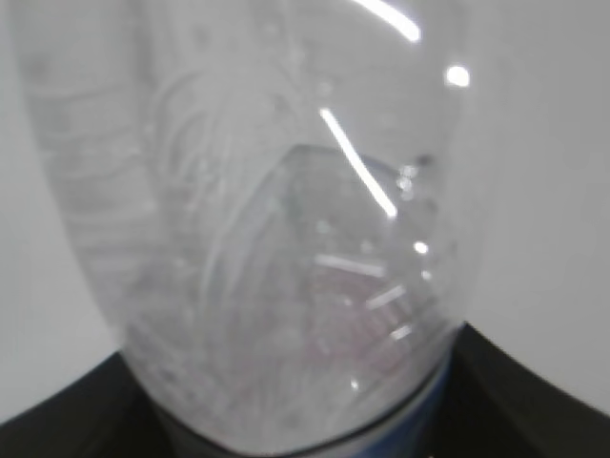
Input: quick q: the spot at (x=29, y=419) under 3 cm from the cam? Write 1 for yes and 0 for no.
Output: 0
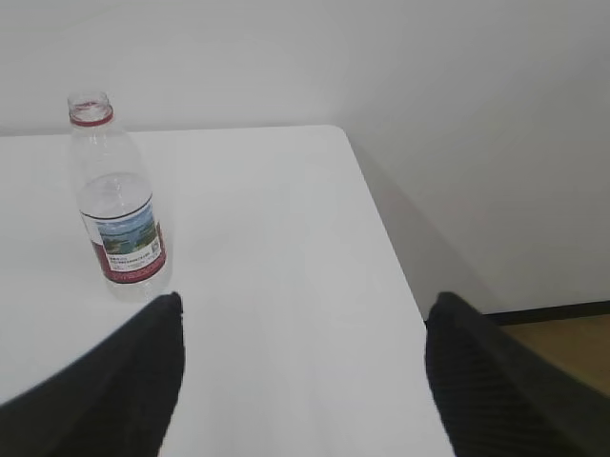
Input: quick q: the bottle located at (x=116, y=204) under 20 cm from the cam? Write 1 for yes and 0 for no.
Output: 0
